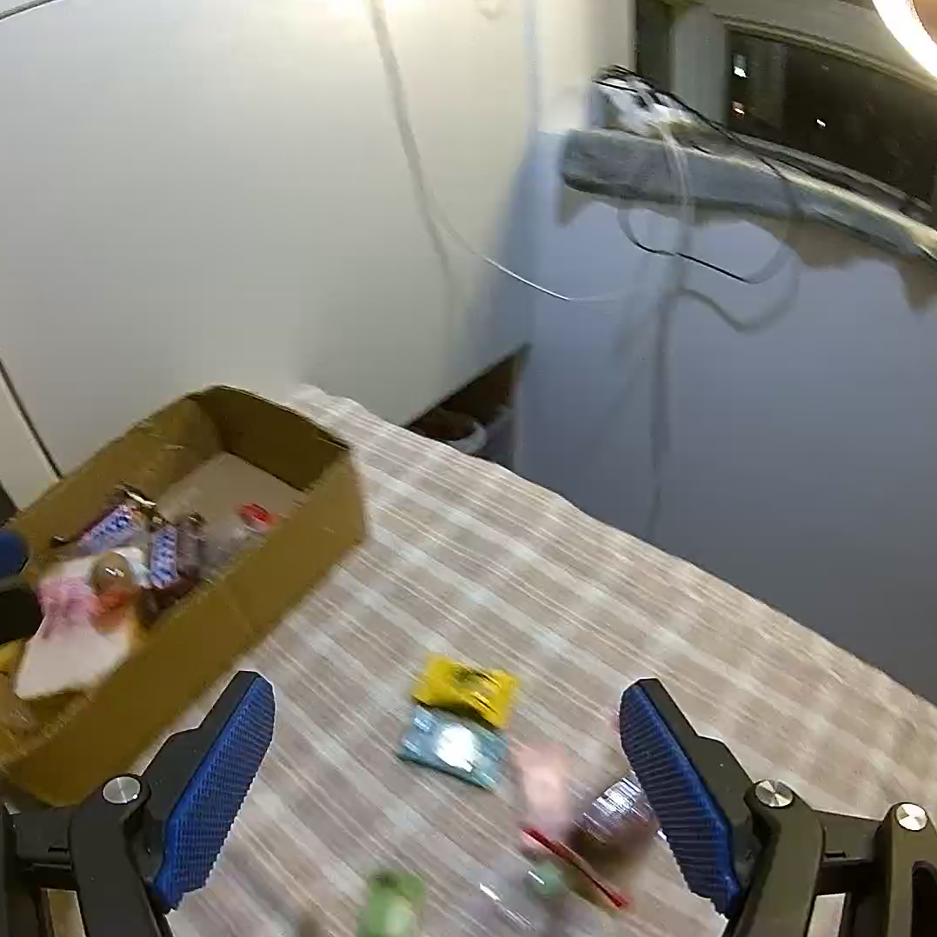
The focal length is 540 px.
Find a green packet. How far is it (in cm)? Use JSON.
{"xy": [392, 920], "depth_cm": 17.7}
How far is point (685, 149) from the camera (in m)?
0.424
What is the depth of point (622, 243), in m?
0.554
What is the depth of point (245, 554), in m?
0.237
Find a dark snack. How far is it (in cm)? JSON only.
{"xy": [605, 827], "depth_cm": 17.6}
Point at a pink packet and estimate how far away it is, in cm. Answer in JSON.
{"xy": [70, 601], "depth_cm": 25.3}
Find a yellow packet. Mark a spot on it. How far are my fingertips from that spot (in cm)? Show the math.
Where the fingertips would meet: at (446, 688), depth ≈ 12.9 cm
Yellow packet: at (466, 688), depth ≈ 24.2 cm
Ahead = object depth − fingertip depth = 24.2 − 12.9 = 11.3 cm
Right of the fingertips ≈ 1.0 cm
Down from the fingertips ≈ 3.2 cm
Total distance = √(ahead² + right² + down²) = √(11.3² + 1.0² + 3.2²) = 11.8 cm
